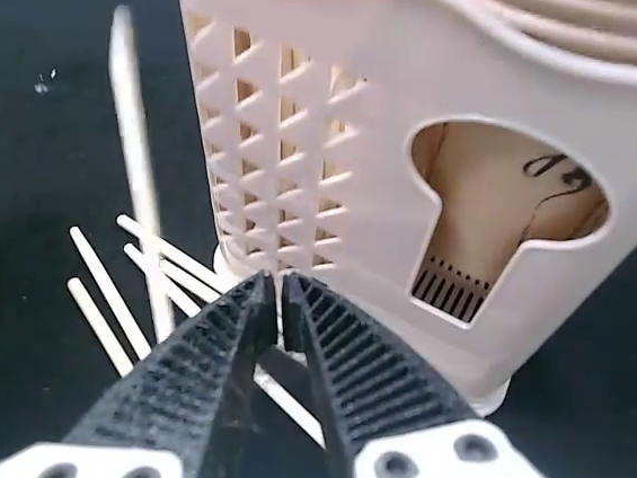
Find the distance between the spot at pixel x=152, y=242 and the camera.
251 millimeters

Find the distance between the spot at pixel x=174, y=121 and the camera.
310 millimeters

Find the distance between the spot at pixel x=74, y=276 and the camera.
236 millimeters

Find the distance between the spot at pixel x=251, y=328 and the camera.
116 millimeters

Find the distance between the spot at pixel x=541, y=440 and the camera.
210 millimeters

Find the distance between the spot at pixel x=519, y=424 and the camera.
214 millimeters

